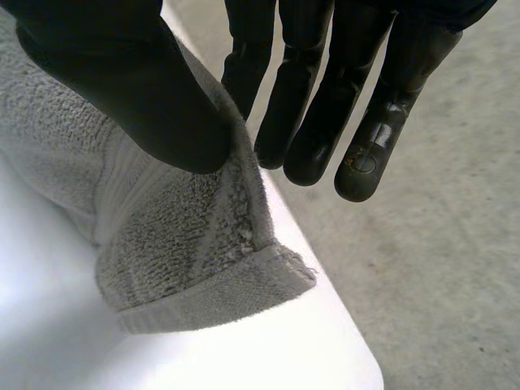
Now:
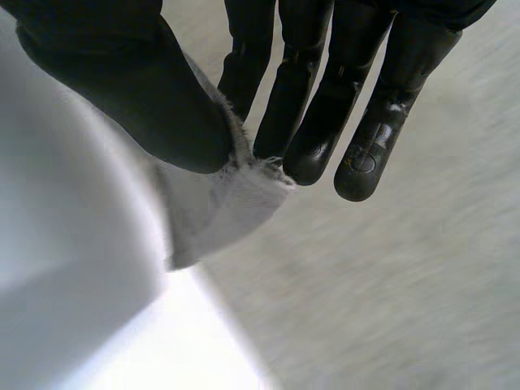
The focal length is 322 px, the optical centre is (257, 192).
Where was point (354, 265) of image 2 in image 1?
[452, 250]
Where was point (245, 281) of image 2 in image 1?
[347, 254]
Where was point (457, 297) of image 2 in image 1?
out of view
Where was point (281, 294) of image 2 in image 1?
[379, 269]
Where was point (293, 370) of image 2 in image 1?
[388, 335]
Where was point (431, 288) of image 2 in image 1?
out of view
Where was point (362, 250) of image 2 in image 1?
[462, 237]
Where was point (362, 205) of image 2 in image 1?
[464, 194]
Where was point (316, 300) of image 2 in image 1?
[412, 277]
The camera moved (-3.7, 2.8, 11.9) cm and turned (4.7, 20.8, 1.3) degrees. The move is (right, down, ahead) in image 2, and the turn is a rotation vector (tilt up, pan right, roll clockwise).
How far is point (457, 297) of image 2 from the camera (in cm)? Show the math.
In image 1: out of view, so can't triangulate
Depth ≈ 57.0 cm
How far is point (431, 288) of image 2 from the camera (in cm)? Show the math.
In image 1: out of view, so can't triangulate
Depth ≈ 57.6 cm
